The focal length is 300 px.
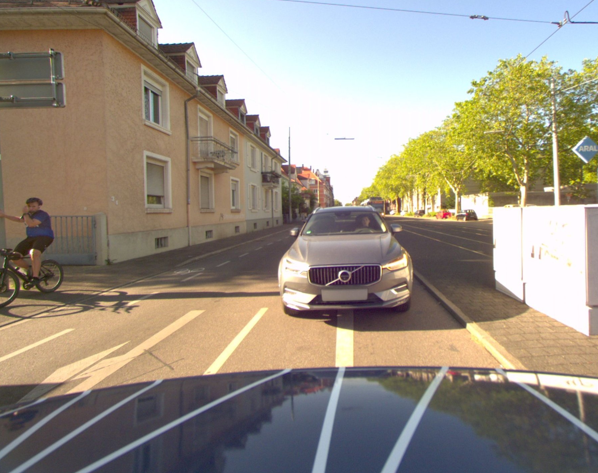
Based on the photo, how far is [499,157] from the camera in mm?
29825

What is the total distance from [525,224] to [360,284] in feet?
8.20

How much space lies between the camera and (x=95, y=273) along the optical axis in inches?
386

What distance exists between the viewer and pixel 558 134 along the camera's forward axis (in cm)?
2320

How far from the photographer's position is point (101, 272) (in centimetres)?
986

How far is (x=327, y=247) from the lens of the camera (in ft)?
16.1

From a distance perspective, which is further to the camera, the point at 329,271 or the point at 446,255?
the point at 446,255

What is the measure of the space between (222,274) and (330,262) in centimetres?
590

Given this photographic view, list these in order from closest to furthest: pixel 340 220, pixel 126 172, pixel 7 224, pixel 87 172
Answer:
1. pixel 340 220
2. pixel 7 224
3. pixel 87 172
4. pixel 126 172

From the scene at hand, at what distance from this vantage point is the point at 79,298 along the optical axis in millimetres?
7335

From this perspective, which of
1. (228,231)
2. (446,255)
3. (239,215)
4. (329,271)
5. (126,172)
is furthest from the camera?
(239,215)

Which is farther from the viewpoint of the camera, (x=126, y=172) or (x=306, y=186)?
(x=306, y=186)

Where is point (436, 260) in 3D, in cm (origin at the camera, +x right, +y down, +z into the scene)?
(419, 71, 871)

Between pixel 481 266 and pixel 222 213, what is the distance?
48.5ft

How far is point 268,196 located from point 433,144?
24.0m

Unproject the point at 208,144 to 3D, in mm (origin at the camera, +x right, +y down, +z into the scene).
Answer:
(-4790, -5057, 17220)

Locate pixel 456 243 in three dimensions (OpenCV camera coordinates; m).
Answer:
(6.90, 0.31, 12.46)

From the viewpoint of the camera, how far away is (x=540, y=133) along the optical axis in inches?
1070

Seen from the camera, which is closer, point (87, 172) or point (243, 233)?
point (87, 172)

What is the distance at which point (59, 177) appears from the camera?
33.8 ft

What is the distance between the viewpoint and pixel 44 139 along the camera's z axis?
1023cm

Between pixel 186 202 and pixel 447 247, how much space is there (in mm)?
11586

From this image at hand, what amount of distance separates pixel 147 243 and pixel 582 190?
48.7 m
